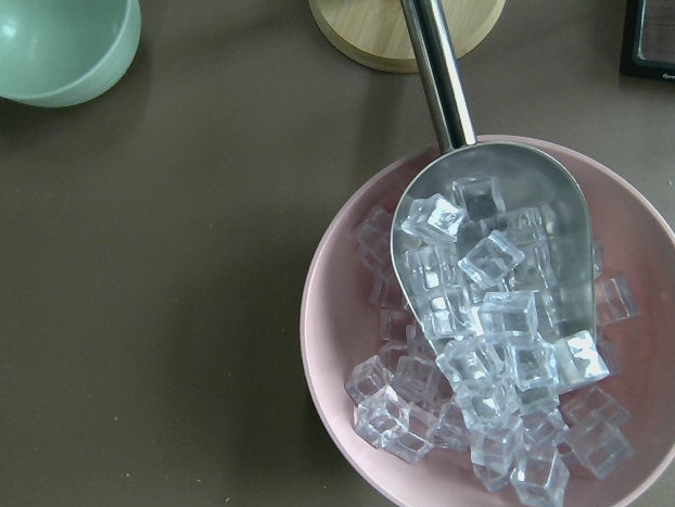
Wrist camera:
Q1. Locate a pink ice bowl and estimate the distance from the camera (millimetres).
A1. column 345, row 350, 308 mm

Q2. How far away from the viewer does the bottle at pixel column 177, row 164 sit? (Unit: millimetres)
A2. I don't see the bottle anywhere in the frame.

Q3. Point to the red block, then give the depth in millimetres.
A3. I'd need a view that shows the red block, and this one doesn't.

